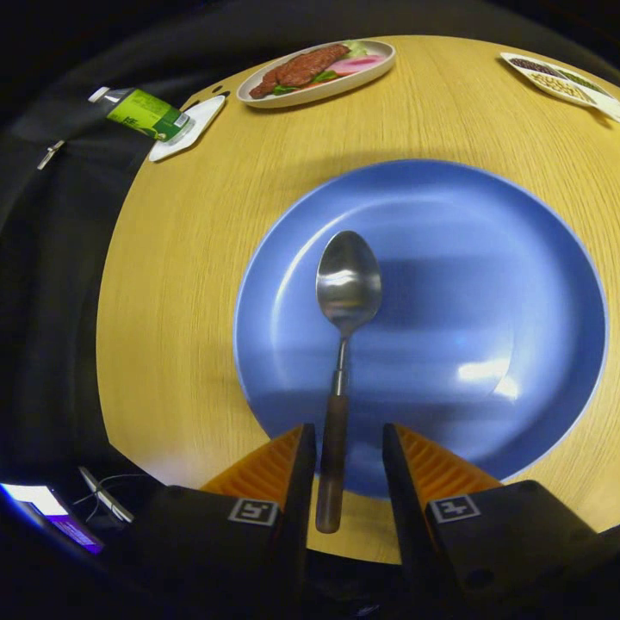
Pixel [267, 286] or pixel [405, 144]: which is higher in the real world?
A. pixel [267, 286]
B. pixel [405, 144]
A

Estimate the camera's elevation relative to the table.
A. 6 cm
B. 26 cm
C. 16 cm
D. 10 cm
C

